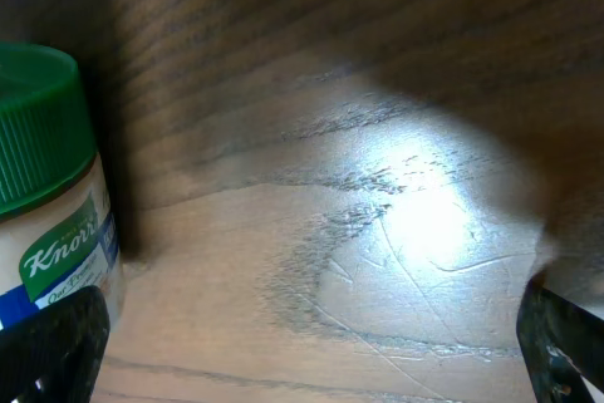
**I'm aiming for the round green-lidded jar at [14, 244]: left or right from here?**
Left.

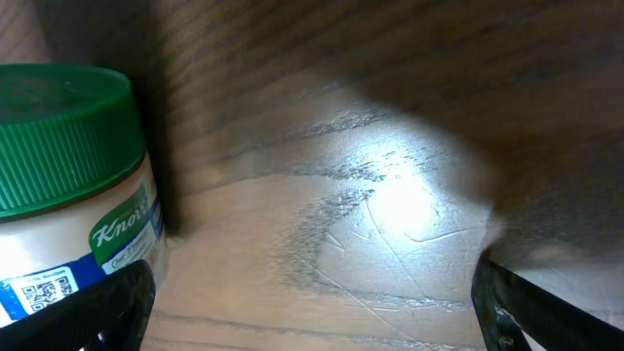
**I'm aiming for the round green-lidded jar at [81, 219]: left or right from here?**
Left.

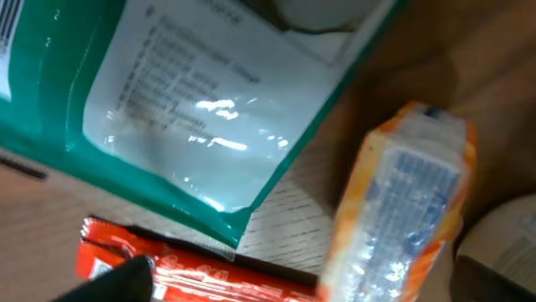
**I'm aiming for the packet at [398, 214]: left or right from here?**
Right.

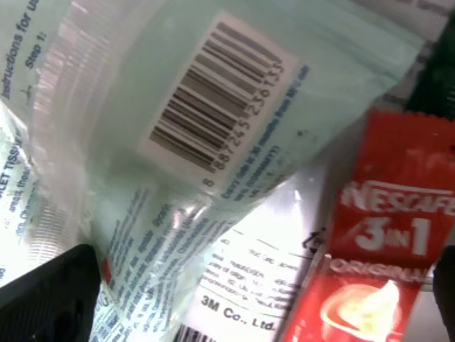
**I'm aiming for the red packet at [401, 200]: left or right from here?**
Right.

